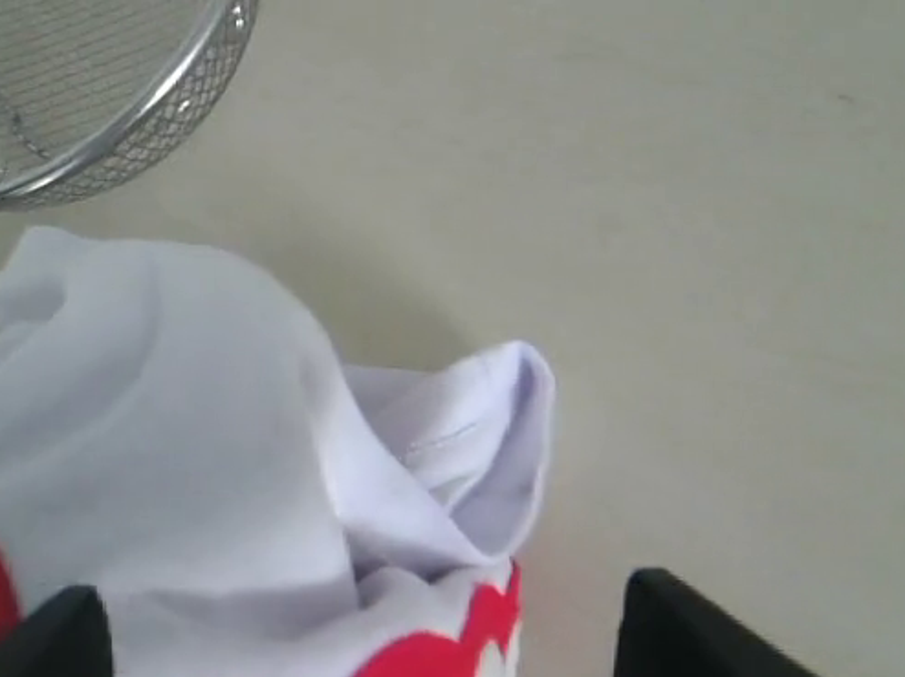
**Question:** State whether the basket at pixel column 11, row 112 appears left or right of the gripper. Format: JSON
**Answer:** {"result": "left"}

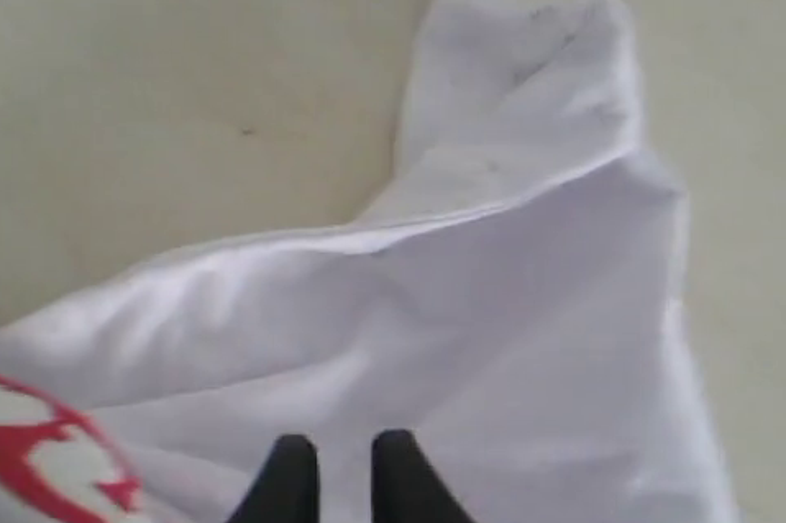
**Question:** State whether the shirt at pixel column 484, row 309 appears left or right of the gripper. Format: JSON
**Answer:** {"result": "right"}

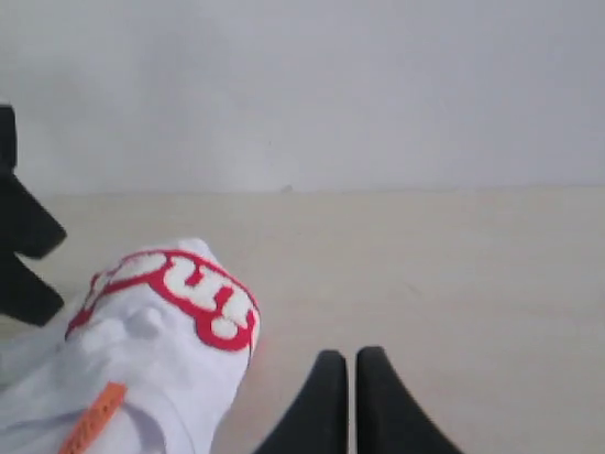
**Question:** State whether the shirt at pixel column 144, row 365 appears left or right of the gripper. Format: JSON
**Answer:** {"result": "left"}

